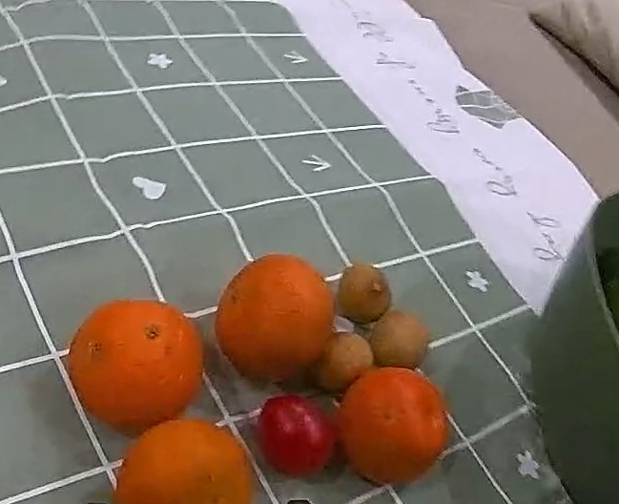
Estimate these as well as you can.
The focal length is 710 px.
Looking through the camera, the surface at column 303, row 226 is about 34.1 centimetres away.
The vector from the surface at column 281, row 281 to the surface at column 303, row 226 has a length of 8.7 centimetres.
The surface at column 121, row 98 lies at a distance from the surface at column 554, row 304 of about 23.4 centimetres.
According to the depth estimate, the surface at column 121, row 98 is 35.5 centimetres from the camera.
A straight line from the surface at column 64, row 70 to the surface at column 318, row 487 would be 24.9 centimetres long.
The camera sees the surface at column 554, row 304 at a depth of 30.6 centimetres.
